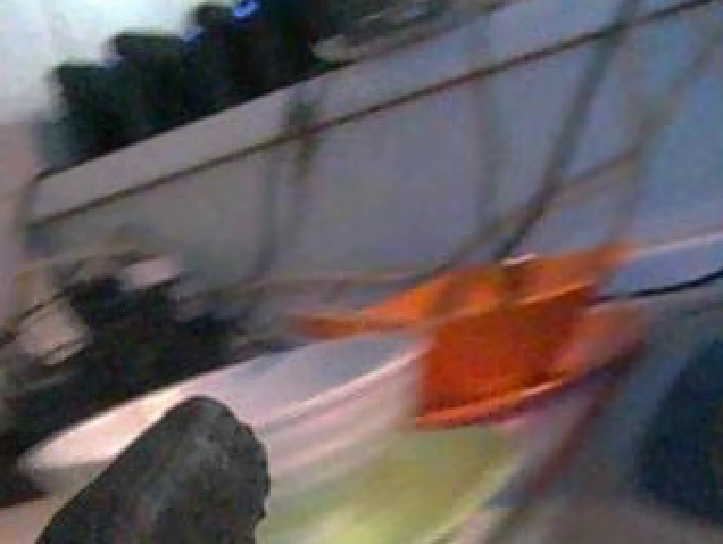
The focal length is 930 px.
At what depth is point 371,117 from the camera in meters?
0.768

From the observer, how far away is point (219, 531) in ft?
0.303

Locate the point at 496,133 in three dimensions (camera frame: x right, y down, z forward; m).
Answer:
(0.105, -0.105, 0.717)

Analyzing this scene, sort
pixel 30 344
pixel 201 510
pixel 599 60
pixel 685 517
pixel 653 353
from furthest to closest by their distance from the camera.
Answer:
1. pixel 30 344
2. pixel 599 60
3. pixel 653 353
4. pixel 685 517
5. pixel 201 510

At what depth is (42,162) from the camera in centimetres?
103.4

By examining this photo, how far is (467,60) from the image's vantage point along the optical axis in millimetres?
711

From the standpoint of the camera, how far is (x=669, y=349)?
1.755 feet

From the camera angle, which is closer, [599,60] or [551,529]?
[551,529]

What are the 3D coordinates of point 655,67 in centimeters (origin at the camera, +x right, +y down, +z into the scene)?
(20.9, -14.4, 65.7)

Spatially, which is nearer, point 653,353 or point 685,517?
point 685,517

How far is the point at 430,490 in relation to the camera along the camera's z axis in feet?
1.236

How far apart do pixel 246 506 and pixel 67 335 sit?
0.755 metres

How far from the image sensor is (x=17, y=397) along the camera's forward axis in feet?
2.120

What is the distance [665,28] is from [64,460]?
1.627 feet

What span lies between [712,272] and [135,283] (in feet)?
1.614

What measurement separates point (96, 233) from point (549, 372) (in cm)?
56.4

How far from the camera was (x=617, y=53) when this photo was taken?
66.3 centimetres
